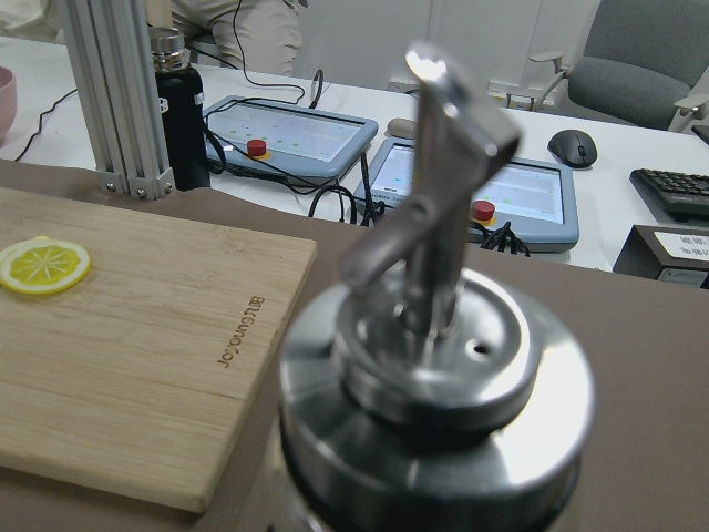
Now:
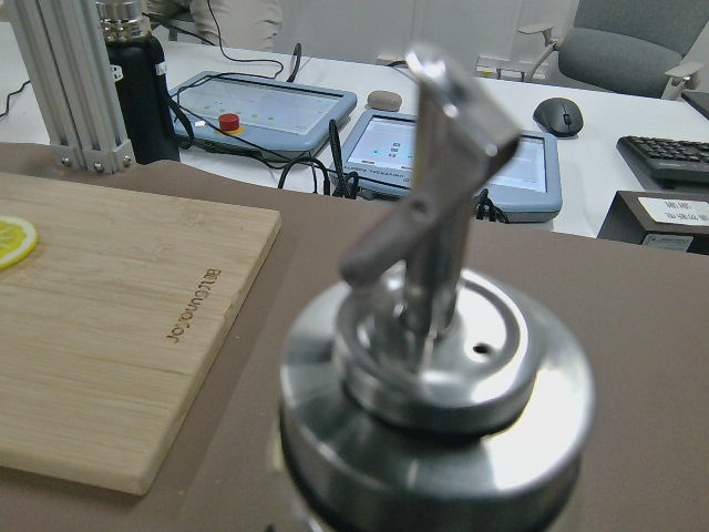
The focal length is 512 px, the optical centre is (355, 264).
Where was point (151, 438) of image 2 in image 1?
[209, 459]
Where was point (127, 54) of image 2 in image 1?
[169, 85]
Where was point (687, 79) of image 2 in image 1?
[695, 109]
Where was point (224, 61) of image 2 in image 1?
[247, 85]
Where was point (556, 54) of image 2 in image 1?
[566, 82]
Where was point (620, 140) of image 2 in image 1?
[634, 172]
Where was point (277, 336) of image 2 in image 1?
hidden
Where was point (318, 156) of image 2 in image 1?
[343, 183]
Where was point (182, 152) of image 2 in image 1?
[212, 176]
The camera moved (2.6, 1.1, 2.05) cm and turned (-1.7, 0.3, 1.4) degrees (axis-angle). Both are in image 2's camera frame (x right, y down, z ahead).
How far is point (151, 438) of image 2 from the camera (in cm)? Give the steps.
Same point in image 1: (209, 459)
Lens distortion: small
Corrected for the turn = (209, 459) rotated by (1.7, -0.3, -1.4) degrees = (212, 446)
Disparity in x = 212 - 151 = 61 px
Pixels from centre = 212 - 355 = -143 px
Depth = (focal length * move right - pixels from centre * move ahead) / disparity = (512 * 2.6 - (-143) * 2.05) / 61 = (1331.2 - (-293.15)) / 61 = 1624.35 / 61 = 26.6 cm
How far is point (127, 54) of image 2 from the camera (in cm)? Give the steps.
Same point in image 1: (169, 85)
Lens distortion: small
Corrected for the turn = (169, 85) rotated by (1.7, -0.3, -1.4) degrees = (159, 72)
Disparity in x = 159 - 127 = 32 px
Pixels from centre = 159 - 355 = -196 px
Depth = (focal length * move right - pixels from centre * move ahead) / disparity = (512 * 2.6 - (-196) * 2.05) / 32 = (1331.2 - (-401.8)) / 32 = 1733 / 32 = 54.2 cm
